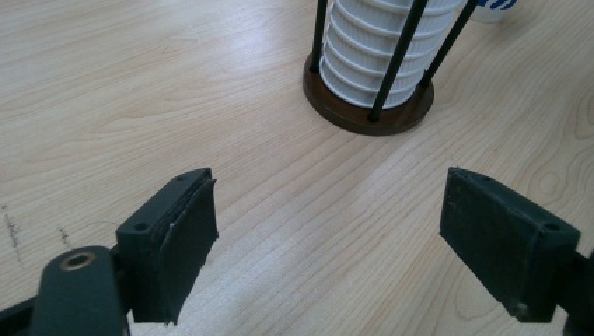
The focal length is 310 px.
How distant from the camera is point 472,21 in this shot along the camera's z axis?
13.12 inches

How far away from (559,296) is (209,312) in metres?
0.143

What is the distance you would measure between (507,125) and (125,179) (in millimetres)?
291

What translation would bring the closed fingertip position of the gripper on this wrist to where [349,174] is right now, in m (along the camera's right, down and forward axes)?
(0.026, -0.003, 0.094)

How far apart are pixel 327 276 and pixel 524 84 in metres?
0.265

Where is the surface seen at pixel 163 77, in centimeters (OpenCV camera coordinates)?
(-10.6, -7.2, 24.0)

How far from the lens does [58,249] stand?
0.534 feet

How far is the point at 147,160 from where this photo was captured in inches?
7.80

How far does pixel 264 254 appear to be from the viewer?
0.567 ft

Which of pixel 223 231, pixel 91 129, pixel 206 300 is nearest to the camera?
pixel 206 300

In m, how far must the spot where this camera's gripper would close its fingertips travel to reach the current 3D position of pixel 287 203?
0.081

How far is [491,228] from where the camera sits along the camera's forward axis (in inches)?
3.02

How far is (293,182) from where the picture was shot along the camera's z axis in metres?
0.200

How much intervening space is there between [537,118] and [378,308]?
0.727 ft

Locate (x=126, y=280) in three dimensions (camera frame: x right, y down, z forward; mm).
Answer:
(-36, 24, 64)

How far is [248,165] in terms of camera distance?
0.204m

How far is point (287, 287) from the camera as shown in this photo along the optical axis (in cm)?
16.4

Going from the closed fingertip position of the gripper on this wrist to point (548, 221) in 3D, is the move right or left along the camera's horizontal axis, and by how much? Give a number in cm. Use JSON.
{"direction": "right", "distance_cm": 4.4}

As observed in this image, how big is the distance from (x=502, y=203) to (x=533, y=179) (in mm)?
192

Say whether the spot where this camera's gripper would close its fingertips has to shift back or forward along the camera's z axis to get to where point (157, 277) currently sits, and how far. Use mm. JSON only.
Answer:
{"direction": "back", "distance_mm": 49}

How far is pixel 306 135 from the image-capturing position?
0.223 metres

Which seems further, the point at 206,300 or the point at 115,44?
the point at 115,44

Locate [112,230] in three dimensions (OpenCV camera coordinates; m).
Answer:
(-0.105, 0.035, 0.171)

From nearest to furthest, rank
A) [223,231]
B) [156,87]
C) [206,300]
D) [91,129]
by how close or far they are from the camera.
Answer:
[206,300] → [223,231] → [91,129] → [156,87]

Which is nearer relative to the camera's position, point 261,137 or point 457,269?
point 457,269

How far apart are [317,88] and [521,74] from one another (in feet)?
0.688

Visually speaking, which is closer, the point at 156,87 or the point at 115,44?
the point at 156,87
